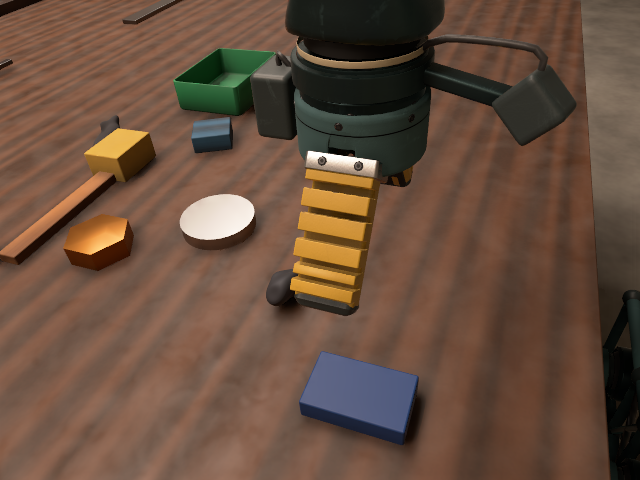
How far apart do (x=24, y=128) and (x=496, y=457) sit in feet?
3.02

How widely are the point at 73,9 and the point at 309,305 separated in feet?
5.34

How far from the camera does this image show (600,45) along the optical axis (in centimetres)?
323.4

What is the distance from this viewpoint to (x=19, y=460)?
1.360ft

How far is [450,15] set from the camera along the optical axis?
4.058 ft

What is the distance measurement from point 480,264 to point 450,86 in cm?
36.6

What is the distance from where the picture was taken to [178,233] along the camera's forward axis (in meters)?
0.64

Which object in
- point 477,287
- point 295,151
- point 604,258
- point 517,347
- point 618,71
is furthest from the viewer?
point 618,71

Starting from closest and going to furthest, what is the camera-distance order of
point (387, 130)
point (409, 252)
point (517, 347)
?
1. point (387, 130)
2. point (517, 347)
3. point (409, 252)

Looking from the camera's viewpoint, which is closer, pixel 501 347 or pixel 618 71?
pixel 501 347

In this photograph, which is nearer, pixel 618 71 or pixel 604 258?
pixel 604 258

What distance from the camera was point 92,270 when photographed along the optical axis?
0.59 metres

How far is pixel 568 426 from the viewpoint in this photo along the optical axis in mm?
406

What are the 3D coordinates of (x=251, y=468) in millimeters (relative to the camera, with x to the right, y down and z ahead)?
(-54, 181, 397)

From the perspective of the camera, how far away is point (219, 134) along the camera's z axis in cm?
77.4

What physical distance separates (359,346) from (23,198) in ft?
1.80

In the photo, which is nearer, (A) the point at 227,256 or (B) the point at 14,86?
(A) the point at 227,256

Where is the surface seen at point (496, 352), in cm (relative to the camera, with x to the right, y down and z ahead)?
(16.5, 10.5, 46.6)

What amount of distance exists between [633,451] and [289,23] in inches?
35.22

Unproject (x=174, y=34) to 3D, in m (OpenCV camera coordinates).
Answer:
(-0.368, -0.519, 1.263)

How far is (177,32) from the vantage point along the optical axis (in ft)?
4.18

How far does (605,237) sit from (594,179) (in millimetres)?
390

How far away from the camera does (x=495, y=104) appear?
21.6 centimetres
